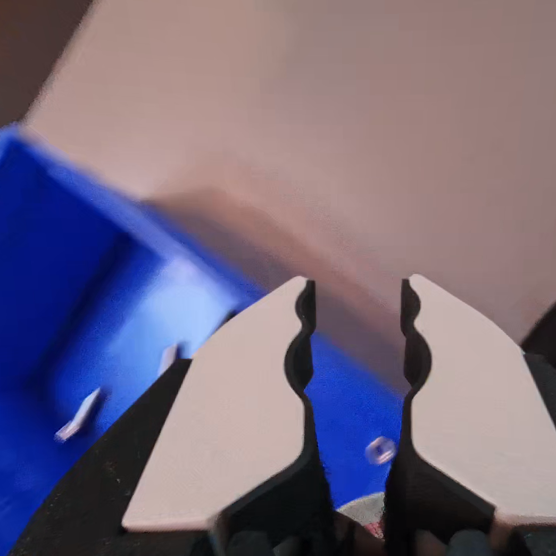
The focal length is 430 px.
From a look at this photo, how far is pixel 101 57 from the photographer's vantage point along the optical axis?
1.204 feet

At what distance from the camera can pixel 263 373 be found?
0.297 ft

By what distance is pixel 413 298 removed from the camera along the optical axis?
110 millimetres

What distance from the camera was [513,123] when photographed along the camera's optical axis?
0.264 metres

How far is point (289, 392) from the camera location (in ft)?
0.275

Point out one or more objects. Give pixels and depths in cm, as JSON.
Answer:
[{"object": "blue bin", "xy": [14, 297], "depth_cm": 32.7}]

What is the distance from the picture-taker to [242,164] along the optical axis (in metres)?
0.328

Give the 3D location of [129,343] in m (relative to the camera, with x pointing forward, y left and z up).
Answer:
(0.353, 0.108, -0.052)

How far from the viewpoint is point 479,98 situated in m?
0.272

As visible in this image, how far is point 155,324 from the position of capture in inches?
13.62

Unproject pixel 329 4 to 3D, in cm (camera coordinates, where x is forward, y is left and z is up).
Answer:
(30.8, -4.0, 18.6)
